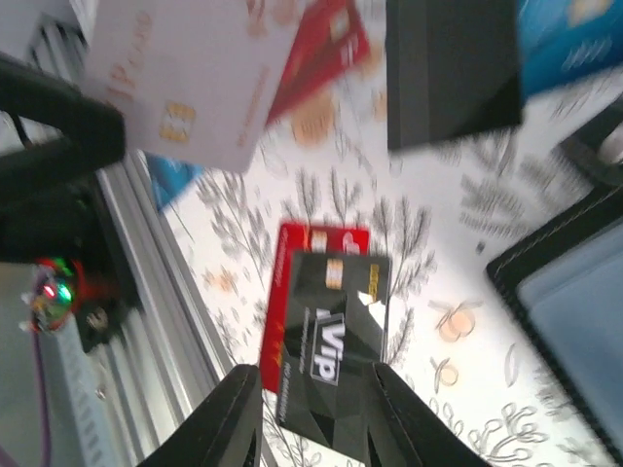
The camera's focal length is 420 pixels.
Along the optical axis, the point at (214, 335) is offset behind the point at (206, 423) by 172 millimetres.
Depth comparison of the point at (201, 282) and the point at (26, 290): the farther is the point at (26, 290).
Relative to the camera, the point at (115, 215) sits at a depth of 309 millimetres.
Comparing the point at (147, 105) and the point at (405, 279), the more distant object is the point at (405, 279).
